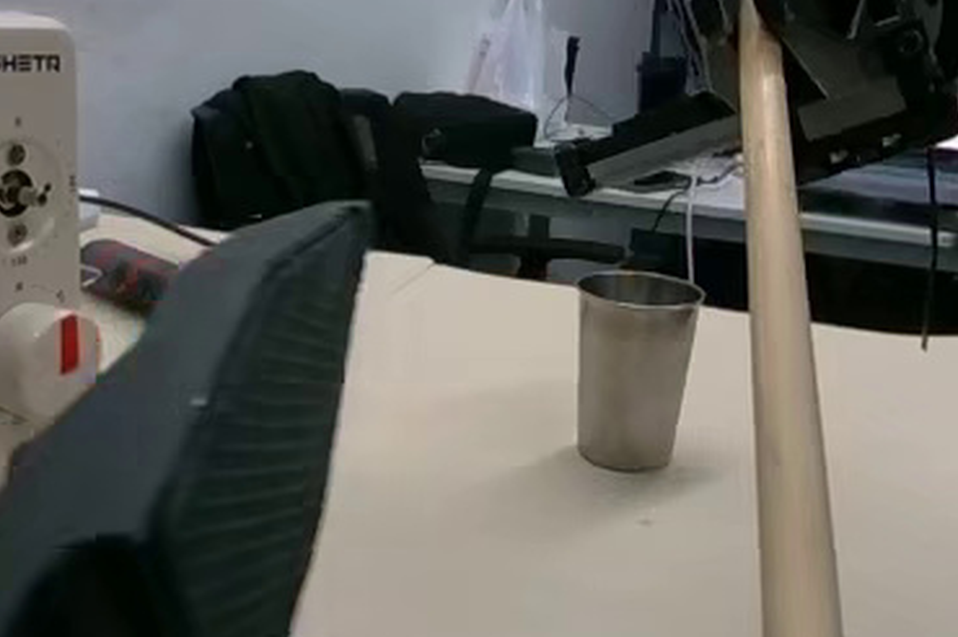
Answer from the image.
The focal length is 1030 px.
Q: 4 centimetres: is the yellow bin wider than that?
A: not in view
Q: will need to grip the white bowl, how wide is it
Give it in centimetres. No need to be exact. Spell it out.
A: not in frame
